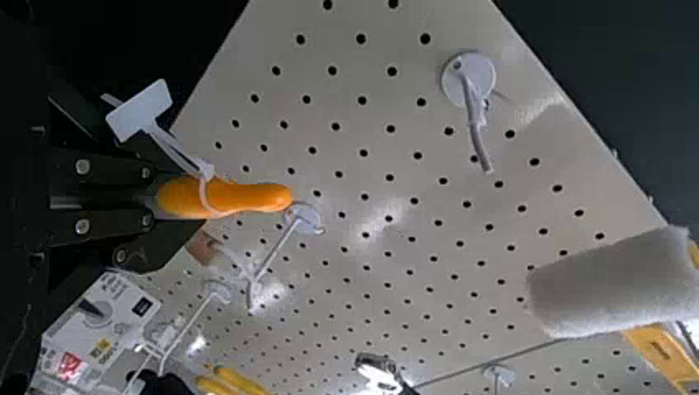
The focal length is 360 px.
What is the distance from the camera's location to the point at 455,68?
0.23 m

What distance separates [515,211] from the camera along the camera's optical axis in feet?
0.91

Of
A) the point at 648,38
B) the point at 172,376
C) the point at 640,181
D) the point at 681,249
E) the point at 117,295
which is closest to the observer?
the point at 681,249

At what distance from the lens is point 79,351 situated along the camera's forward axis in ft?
1.03

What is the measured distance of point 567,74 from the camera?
232 millimetres

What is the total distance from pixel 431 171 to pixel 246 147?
0.492 ft

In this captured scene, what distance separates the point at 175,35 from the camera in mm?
274

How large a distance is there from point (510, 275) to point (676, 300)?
153 mm

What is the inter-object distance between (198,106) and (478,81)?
0.21 metres

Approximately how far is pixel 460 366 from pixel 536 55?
33.3 cm

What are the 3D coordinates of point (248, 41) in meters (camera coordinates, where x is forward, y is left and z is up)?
(0.246, 0.070, 0.107)

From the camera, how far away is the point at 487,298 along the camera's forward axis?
33.5cm

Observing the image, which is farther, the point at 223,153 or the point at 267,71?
the point at 223,153

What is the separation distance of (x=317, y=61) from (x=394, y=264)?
0.626ft

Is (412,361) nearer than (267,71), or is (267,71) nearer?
(267,71)

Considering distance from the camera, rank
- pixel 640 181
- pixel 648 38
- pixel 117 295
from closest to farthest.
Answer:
pixel 648 38, pixel 640 181, pixel 117 295

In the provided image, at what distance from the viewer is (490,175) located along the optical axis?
0.866ft

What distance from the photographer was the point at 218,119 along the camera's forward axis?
28.4 cm

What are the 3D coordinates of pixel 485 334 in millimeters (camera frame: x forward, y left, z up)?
(364, -139, -143)

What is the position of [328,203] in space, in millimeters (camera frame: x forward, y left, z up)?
(308, 18, -6)

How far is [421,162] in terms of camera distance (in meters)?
0.27

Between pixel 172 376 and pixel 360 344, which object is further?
pixel 172 376

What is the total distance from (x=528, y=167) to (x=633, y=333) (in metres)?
0.12
